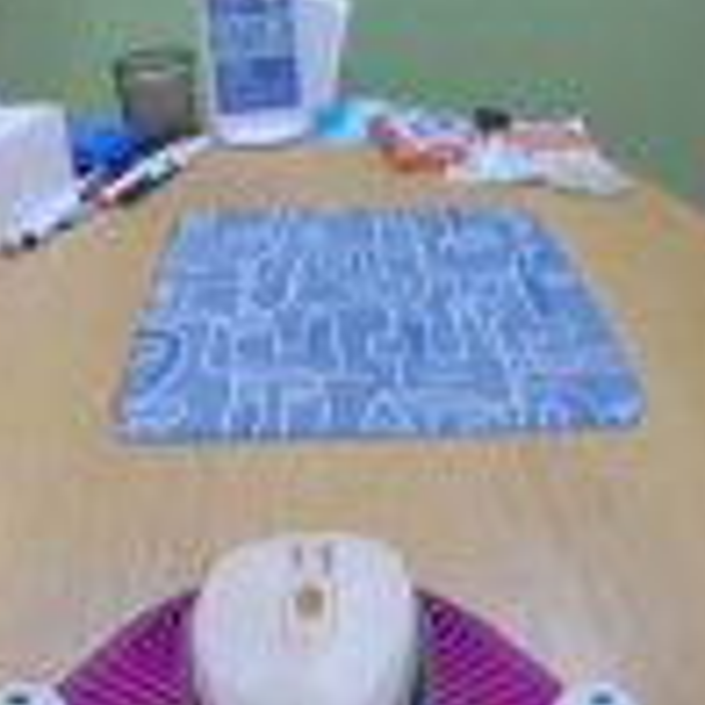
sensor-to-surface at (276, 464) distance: 12 inches
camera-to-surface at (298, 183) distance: 22 inches
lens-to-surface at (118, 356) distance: 14 inches
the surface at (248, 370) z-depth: 14 inches
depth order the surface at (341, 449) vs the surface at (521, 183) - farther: The surface at (521, 183)
